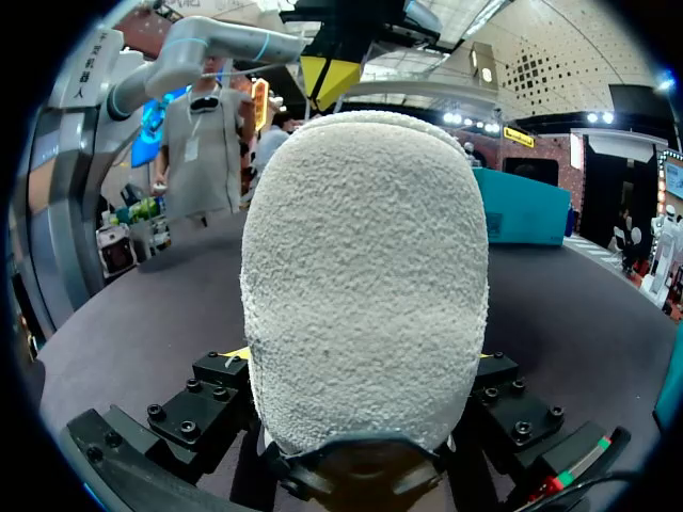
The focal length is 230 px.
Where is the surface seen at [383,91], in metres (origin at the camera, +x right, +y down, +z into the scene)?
(0.762, -4.831, 4.970)

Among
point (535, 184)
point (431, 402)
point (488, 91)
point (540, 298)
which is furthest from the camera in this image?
point (488, 91)

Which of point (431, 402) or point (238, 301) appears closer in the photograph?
point (431, 402)

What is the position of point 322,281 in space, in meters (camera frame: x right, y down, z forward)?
(-0.008, 0.004, 0.051)

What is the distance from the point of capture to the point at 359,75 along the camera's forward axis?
119mm

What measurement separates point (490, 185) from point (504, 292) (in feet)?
0.731

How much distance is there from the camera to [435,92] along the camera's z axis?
463.5 centimetres

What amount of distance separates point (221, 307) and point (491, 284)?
11.58 inches

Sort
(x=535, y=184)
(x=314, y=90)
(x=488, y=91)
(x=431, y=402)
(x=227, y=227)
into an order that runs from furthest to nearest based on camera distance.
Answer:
(x=488, y=91) > (x=227, y=227) > (x=535, y=184) > (x=314, y=90) > (x=431, y=402)

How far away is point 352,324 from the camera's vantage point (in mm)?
49

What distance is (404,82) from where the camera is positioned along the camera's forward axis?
180.44 inches

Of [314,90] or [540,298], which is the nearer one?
[314,90]

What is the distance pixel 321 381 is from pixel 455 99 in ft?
22.887

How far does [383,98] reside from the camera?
515.2 cm

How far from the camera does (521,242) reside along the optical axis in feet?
1.245

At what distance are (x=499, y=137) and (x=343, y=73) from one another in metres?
6.775

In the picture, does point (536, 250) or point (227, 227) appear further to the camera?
point (227, 227)

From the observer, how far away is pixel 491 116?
447.5 centimetres

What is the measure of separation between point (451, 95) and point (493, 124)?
55.57 inches

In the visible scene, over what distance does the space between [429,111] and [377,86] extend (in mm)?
1627

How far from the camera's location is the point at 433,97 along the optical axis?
4.798 metres

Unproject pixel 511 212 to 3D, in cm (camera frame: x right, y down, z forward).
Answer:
(30.1, -9.6, 35.4)

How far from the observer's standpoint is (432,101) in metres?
4.833
